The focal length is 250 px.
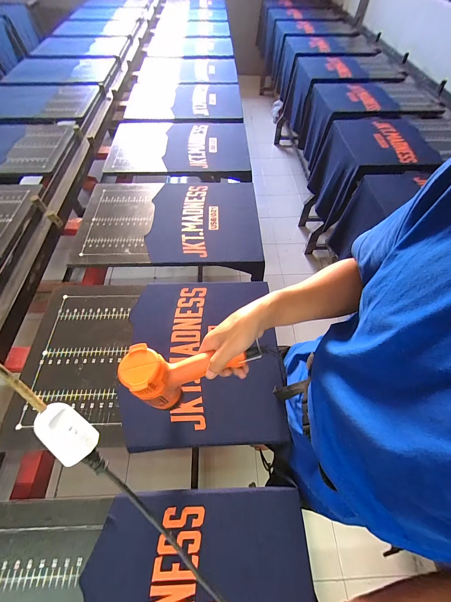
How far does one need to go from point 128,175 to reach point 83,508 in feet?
3.594

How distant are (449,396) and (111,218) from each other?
3.179 feet

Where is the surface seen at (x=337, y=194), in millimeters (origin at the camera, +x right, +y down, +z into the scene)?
(571, -540, 1284)

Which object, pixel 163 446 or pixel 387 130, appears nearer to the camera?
pixel 163 446

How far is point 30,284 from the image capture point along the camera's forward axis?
0.711 meters

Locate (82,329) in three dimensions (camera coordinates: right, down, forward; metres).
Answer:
(-0.360, 0.073, 0.636)

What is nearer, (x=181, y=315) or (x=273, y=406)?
(x=273, y=406)

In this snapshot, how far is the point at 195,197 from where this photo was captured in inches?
37.80

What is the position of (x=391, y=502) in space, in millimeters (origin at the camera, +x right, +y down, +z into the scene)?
(187, 227, 285)

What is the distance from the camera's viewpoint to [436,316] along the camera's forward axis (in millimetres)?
222

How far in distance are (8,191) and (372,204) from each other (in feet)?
5.022

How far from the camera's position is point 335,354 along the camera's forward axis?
1.135 ft

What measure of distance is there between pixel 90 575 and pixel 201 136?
1.537 m

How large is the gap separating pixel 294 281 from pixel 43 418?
1.794 m

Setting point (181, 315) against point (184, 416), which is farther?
point (181, 315)

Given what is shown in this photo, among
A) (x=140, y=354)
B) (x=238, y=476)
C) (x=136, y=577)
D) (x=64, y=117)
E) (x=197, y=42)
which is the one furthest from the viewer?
(x=197, y=42)

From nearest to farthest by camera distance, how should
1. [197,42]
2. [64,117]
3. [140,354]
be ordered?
1. [140,354]
2. [64,117]
3. [197,42]

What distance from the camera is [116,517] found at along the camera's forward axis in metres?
0.458

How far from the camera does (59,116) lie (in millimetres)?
1437

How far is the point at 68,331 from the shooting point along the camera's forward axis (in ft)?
2.055

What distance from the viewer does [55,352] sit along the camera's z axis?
2.016 ft

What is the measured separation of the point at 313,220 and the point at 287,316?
78.56 inches

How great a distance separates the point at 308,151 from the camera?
5.465ft
